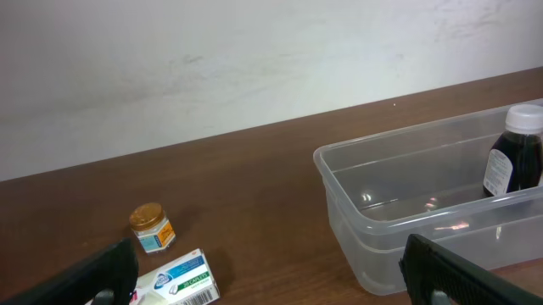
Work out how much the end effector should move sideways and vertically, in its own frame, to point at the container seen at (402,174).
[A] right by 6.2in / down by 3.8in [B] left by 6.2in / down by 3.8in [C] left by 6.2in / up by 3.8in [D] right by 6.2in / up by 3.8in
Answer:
[A] right by 6.2in / down by 3.8in
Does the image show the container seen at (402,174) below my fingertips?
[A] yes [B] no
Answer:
[B] no
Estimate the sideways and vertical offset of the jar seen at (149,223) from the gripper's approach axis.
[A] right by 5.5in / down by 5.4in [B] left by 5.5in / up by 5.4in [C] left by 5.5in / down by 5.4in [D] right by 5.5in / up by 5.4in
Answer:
[C] left by 5.5in / down by 5.4in
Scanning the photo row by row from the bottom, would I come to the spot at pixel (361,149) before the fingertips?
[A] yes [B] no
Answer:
[B] no
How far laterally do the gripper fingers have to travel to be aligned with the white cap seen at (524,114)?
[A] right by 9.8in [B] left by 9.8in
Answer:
[A] right by 9.8in
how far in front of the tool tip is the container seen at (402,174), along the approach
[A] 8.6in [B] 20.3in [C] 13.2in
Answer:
[A] 8.6in
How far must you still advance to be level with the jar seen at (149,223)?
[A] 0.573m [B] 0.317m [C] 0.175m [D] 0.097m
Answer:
[C] 0.175m
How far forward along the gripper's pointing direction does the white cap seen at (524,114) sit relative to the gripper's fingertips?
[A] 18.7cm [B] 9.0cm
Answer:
[A] 18.7cm
